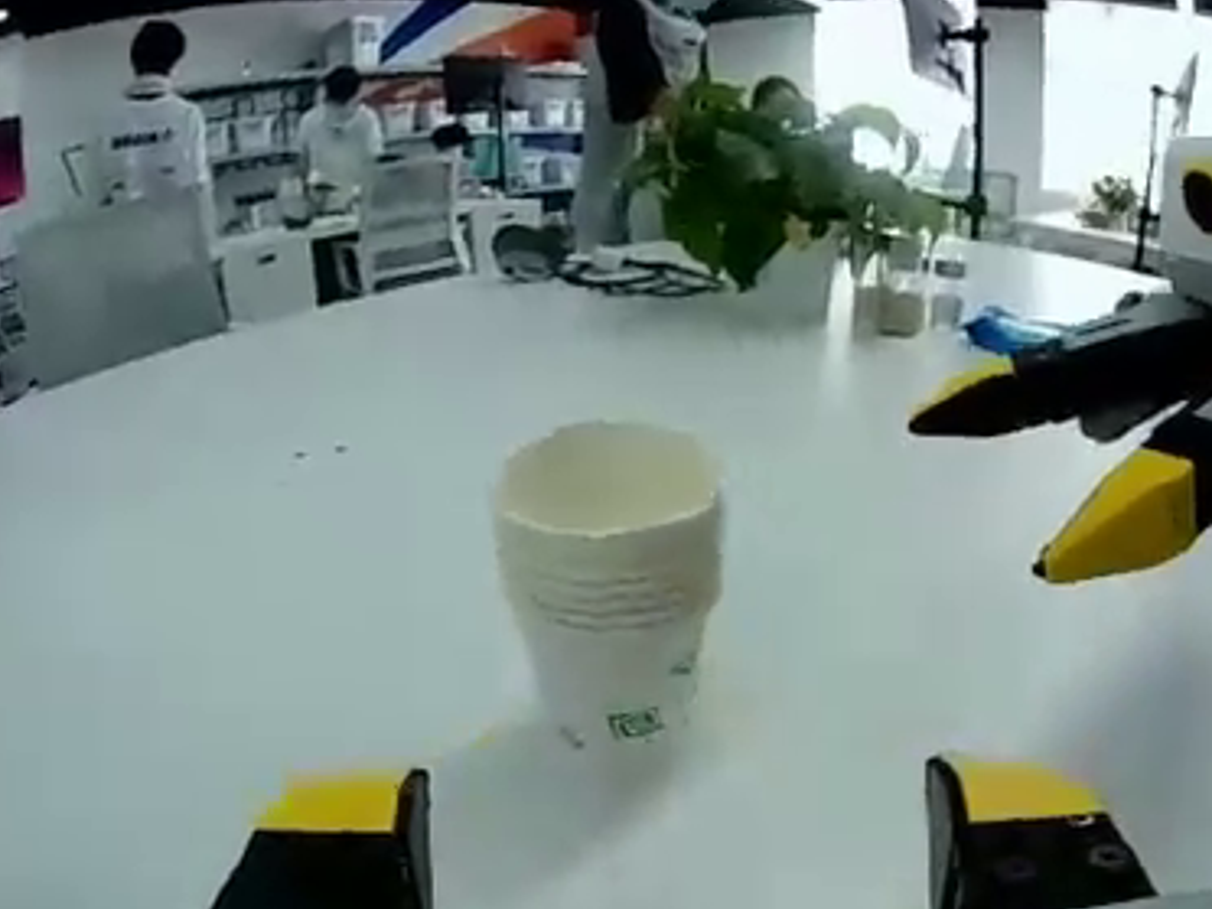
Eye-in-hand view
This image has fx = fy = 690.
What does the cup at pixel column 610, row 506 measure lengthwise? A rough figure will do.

11 centimeters.

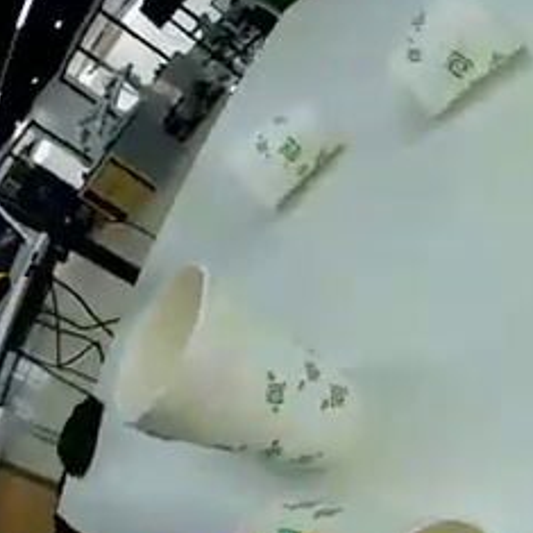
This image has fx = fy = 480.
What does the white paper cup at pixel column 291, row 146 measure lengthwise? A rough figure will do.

8 centimeters.

